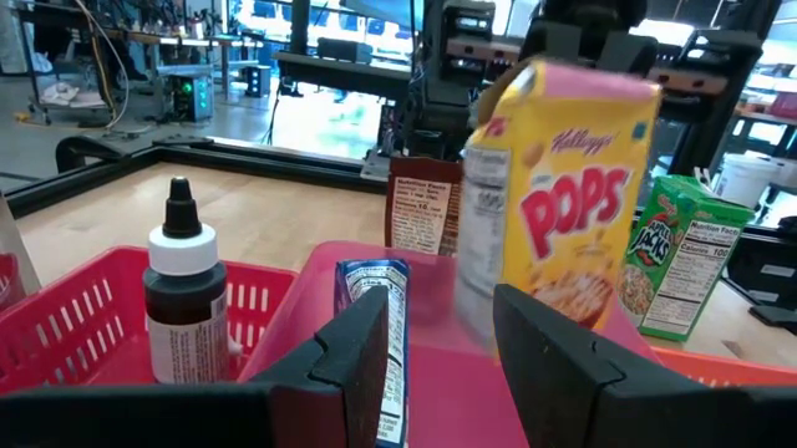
For the fingers to line up with the small dark bottle, the hand should shift 0.104 m left.
The image puts the small dark bottle at a depth of 0.174 m.
